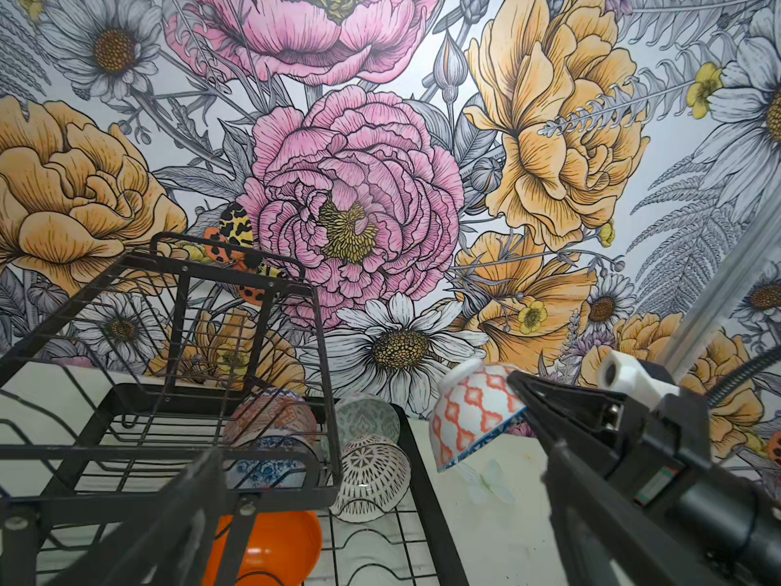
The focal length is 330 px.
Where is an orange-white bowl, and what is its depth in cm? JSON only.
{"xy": [473, 420], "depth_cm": 23.9}
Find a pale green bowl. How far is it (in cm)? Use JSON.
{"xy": [368, 416], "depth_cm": 47.8}
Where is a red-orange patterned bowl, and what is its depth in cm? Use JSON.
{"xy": [270, 418], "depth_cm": 39.2}
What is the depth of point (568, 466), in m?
0.091
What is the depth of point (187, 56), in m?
0.395
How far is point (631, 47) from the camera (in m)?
0.468
